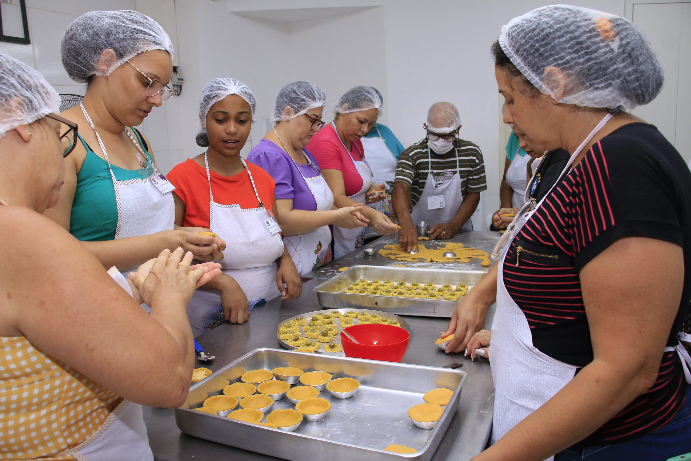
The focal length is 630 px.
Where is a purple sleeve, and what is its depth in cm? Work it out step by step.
Position in the image: (275, 167)
Endpoints: (258, 144), (294, 197)
Apparent size = √((294 − 258)² + (197 − 144)²) = 64 px
Real size ≈ 21.2 cm
Depth = focal length × real size ÷ apparent size = 630 × 21.2 ÷ 64 = 208.7 cm
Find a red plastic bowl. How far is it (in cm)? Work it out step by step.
Position in the image: (376, 342)
Endpoints: (341, 340), (407, 343)
Apparent size = √((407 − 341)² + (343 − 340)²) = 66 px
Real size ≈ 13.9 cm
Depth = focal length × real size ÷ apparent size = 630 × 13.9 ÷ 66 = 132.7 cm
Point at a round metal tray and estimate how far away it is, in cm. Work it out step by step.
Position in the image: (336, 323)
Endpoints: (275, 335), (401, 317)
Apparent size = √((401 − 275)² + (335 − 317)²) = 127 px
Real size ≈ 29.5 cm
Depth = focal length × real size ÷ apparent size = 630 × 29.5 ÷ 127 = 146.3 cm
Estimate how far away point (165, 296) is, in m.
0.984
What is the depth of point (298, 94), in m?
2.207
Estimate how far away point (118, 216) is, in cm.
140.1
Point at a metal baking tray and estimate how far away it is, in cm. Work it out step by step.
Position in the image: (391, 303)
Endpoints: (312, 290), (486, 272)
Apparent size = √((486 − 312)² + (290 − 272)²) = 175 px
Real size ≈ 46.3 cm
Depth = focal length × real size ÷ apparent size = 630 × 46.3 ÷ 175 = 166.7 cm
